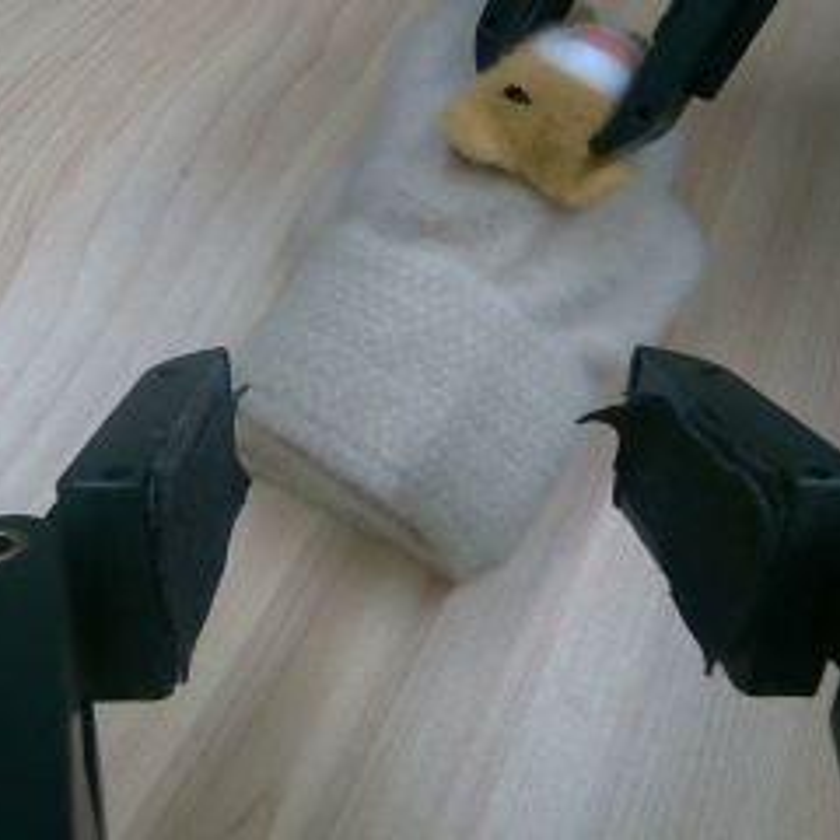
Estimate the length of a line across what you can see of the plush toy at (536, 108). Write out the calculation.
Actual size ≈ 2.9 cm
Edges: (461, 100), (607, 116)
Size in the image = √((607 − 461)² + (116 − 100)²) = 147 px
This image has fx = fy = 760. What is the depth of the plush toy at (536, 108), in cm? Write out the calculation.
Distance = focal length × actual size ÷ size in the image = 760 × 2.9 ÷ 147 = 15.0 cm
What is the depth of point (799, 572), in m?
0.075
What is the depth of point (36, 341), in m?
0.194
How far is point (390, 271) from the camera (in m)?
0.167
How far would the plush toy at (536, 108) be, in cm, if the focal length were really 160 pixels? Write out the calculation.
Distance = focal length × actual size ÷ size in the image = 160 × 2.9 ÷ 147 = 3.2 cm
